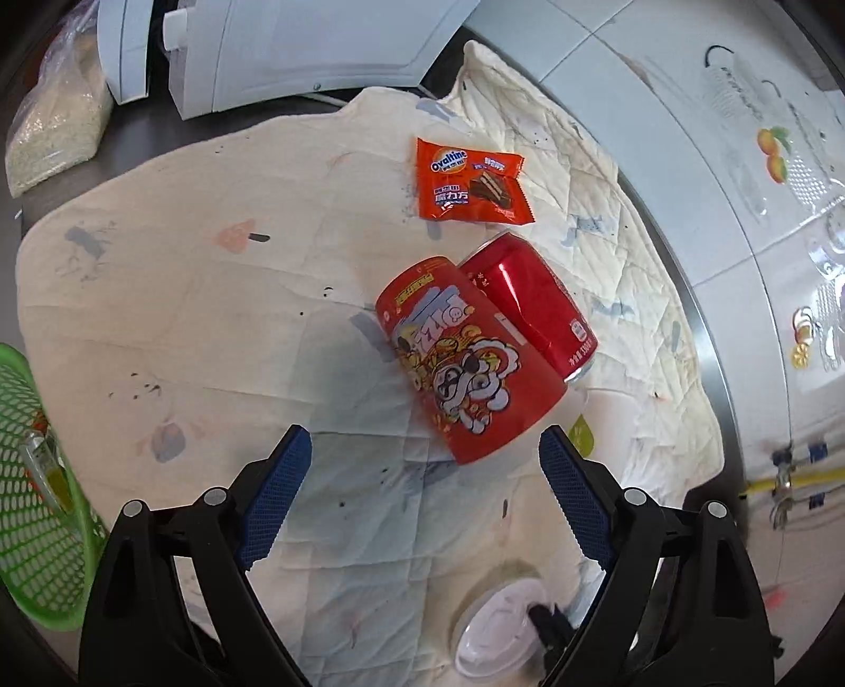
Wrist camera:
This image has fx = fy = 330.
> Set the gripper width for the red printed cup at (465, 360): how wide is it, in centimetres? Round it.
6 cm
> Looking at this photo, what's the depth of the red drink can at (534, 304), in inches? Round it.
8 in
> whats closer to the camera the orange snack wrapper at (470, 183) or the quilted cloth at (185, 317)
The quilted cloth
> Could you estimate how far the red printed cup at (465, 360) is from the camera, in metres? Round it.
0.16 m
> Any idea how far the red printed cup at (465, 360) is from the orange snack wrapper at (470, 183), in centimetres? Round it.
18 cm
